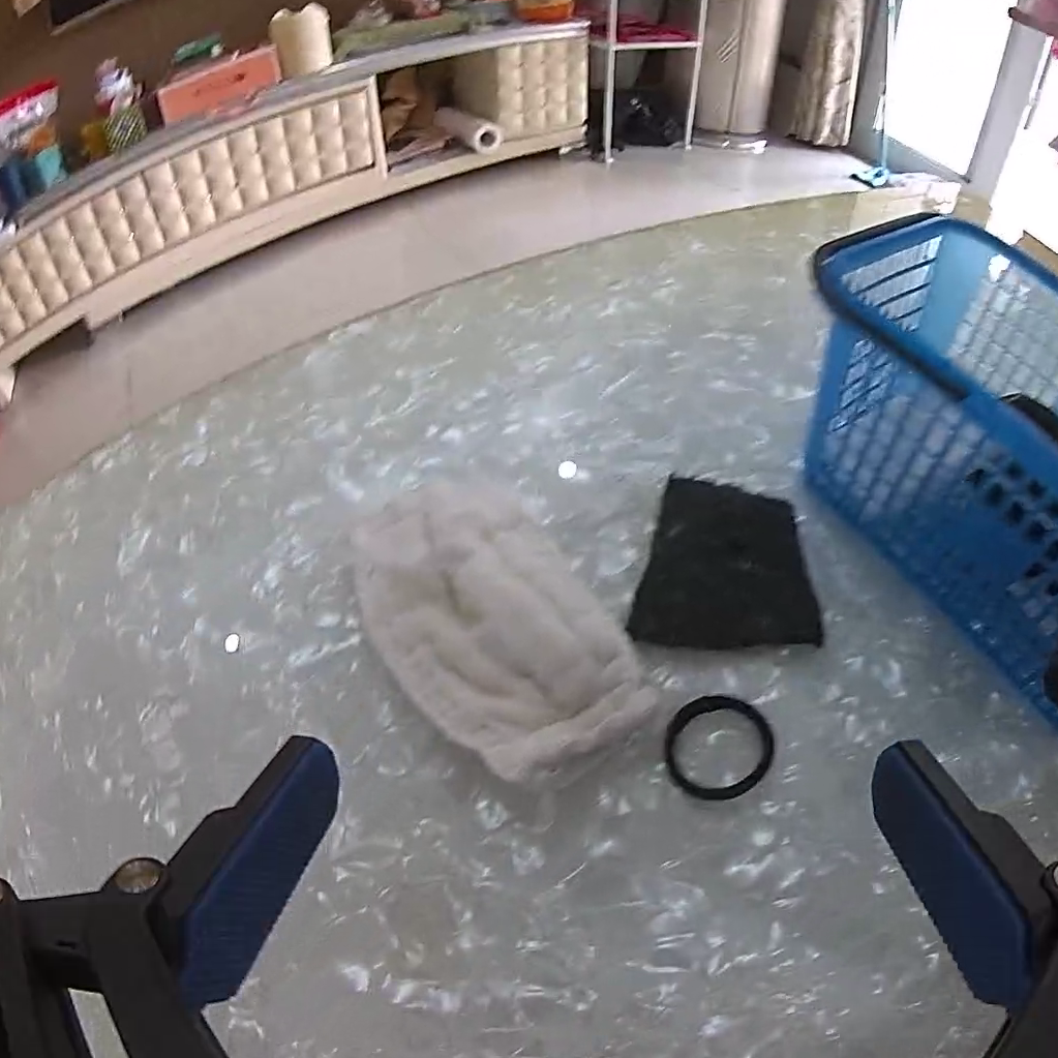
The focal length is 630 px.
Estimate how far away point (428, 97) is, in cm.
135.8
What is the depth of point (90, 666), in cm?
25.7
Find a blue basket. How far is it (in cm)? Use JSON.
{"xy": [933, 464], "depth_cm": 23.9}
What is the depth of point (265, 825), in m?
0.077
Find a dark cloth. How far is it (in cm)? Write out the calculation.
Position in the image: (726, 581)
Edge pixels: (650, 557), (810, 584)
Size in the image = √((810 − 650)² + (584 − 557)²) = 162 px
Physical size ≈ 7.8 cm
Depth = focal length × physical size / size in the image = 630 × 7.8 / 162 = 30.3 cm
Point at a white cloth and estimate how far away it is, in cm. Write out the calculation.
Position in the image: (479, 613)
Edge pixels: (410, 696), (570, 569)
Size in the image = √((570 − 410)² + (696 − 569)²) = 204 px
Physical size ≈ 9.0 cm
Depth = focal length × physical size / size in the image = 630 × 9.0 / 204 = 27.8 cm
